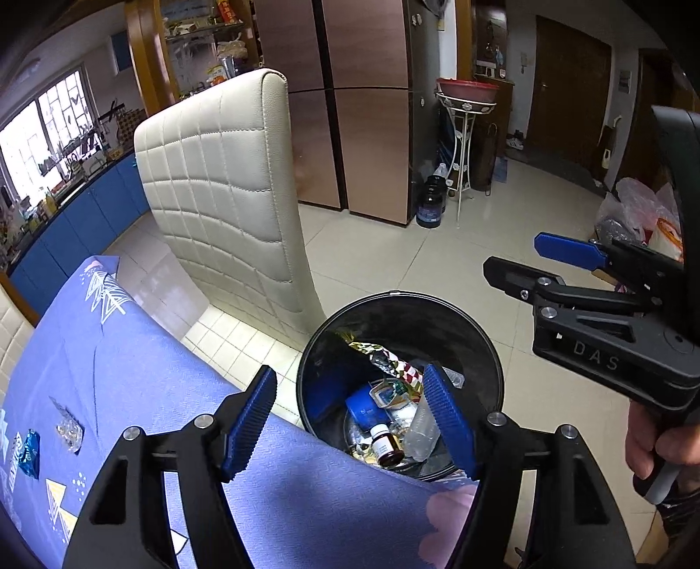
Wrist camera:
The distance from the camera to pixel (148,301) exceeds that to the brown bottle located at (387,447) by 40 in.
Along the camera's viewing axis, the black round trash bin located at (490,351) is 10 in out.
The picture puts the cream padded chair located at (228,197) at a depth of 11 in.
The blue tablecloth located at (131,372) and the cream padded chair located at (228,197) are 9 in apart.
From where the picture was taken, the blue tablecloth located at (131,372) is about 8 in away.
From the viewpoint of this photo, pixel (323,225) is 62 in away.
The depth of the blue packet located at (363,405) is 16 in.
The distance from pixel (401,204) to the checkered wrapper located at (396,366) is 48 in.
